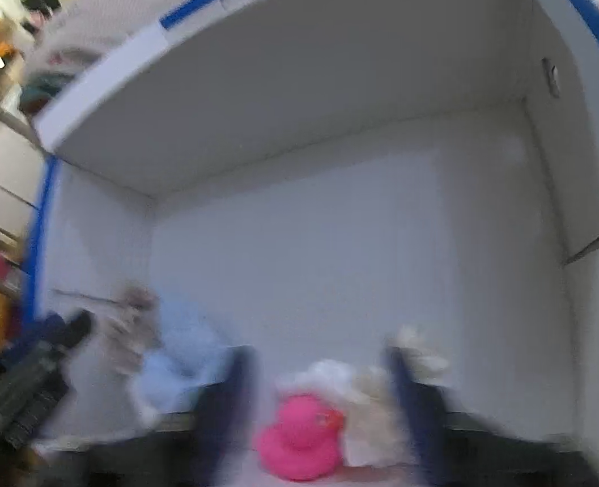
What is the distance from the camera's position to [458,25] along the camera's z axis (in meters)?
0.135

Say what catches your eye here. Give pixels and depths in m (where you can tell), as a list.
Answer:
- cream scrunchie [419, 358]
- pink duck [302, 437]: 0.160 m

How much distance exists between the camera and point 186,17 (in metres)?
0.348

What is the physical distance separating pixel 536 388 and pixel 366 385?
0.094 metres

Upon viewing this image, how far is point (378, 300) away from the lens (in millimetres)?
196

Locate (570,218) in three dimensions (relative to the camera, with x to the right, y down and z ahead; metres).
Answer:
(0.138, -0.016, 0.138)

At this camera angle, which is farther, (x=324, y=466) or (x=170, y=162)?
(x=170, y=162)

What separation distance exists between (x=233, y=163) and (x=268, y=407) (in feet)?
0.608

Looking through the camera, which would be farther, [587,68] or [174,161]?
[174,161]

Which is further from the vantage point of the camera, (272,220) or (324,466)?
(272,220)

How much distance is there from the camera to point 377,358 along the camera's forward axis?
0.187m

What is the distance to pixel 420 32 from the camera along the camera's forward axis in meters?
0.144

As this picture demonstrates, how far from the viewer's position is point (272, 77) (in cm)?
18.2

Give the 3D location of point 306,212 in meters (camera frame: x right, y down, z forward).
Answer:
(0.004, -0.021, 0.235)

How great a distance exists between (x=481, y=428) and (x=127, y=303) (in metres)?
0.282

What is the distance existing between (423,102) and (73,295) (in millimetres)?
285

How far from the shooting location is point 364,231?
0.694ft

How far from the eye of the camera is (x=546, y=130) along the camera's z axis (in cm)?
15.2
